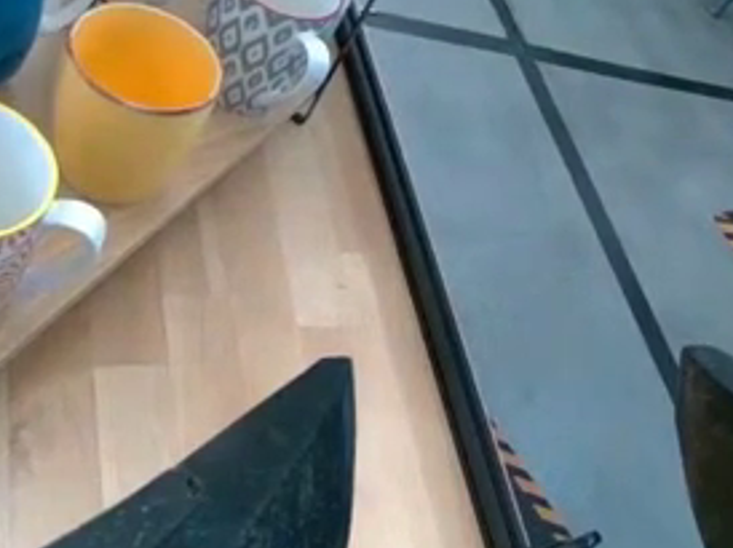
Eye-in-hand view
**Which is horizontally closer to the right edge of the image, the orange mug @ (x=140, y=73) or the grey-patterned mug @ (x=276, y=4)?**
the grey-patterned mug

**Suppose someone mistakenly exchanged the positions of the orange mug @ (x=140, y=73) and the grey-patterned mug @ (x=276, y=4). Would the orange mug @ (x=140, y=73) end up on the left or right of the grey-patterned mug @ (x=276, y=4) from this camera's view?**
right

